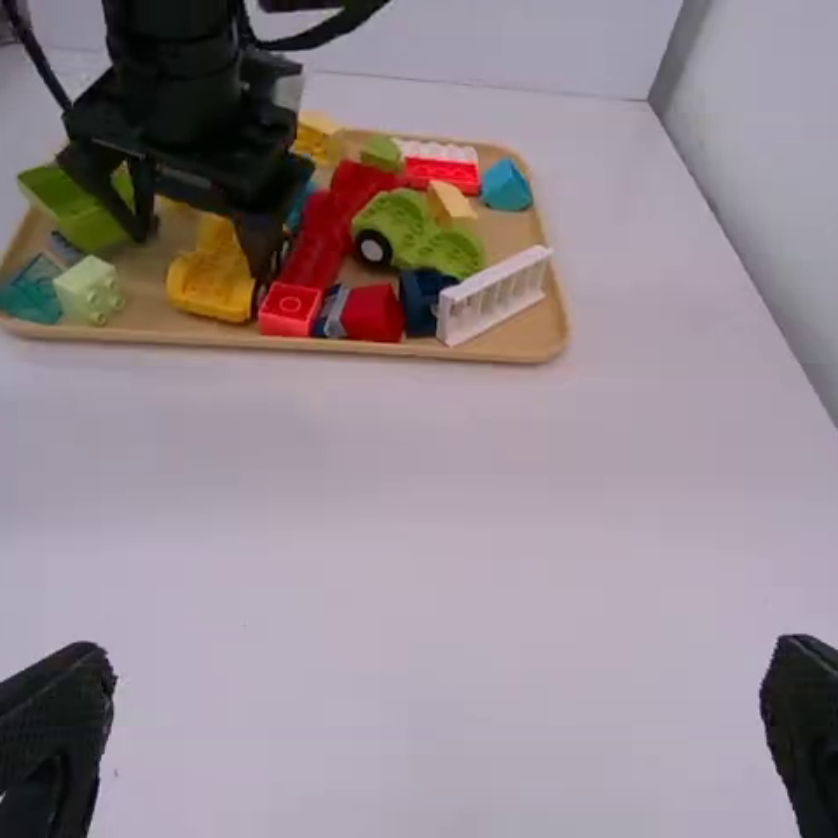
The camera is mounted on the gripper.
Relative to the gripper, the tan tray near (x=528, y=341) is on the right.
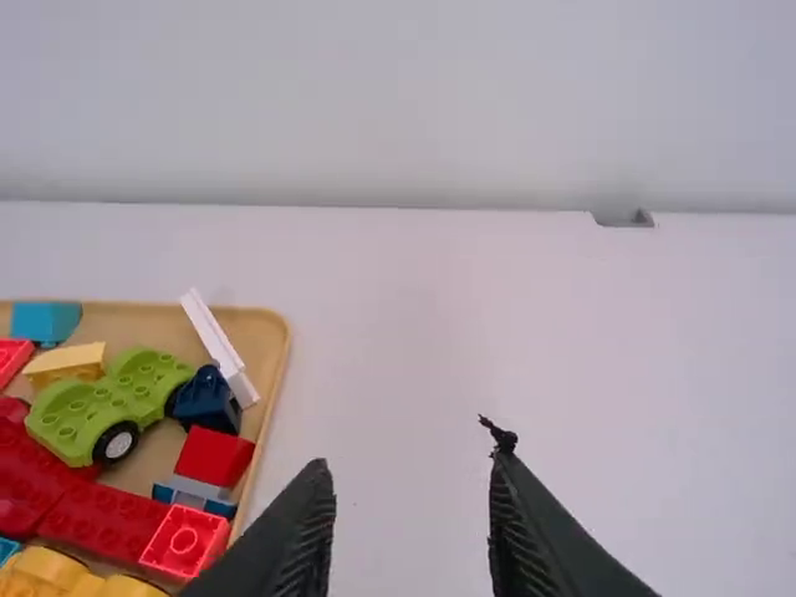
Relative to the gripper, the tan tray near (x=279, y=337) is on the left.
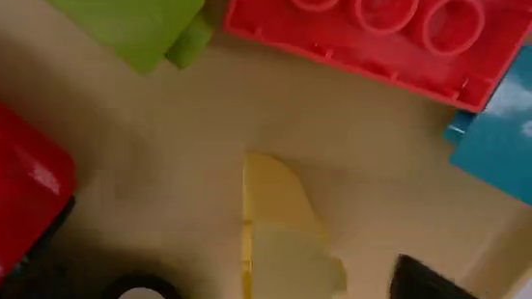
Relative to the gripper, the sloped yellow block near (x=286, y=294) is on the right.
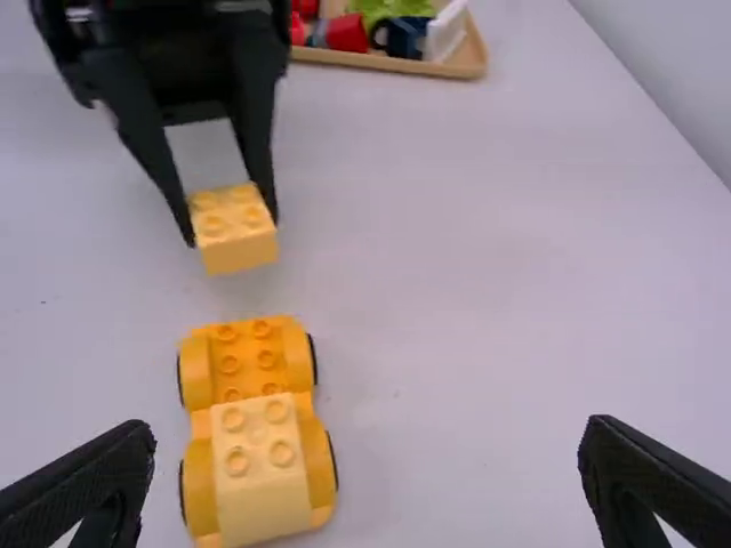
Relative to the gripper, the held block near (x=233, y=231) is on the left.
